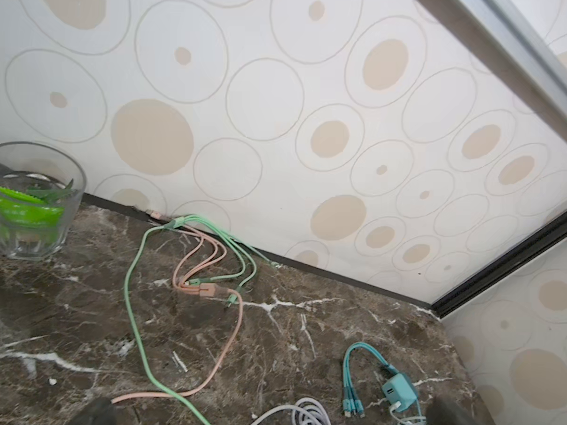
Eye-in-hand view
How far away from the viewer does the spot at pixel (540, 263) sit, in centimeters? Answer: About 69.6 centimeters.
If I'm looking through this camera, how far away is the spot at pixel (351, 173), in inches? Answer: Looks like 20.8 inches.
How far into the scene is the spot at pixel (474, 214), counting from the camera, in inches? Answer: About 25.2 inches from the camera.
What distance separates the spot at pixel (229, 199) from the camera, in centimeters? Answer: It's about 51.5 centimeters away.
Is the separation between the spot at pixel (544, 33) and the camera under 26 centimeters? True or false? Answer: False
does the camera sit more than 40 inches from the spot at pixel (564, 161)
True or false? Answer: False
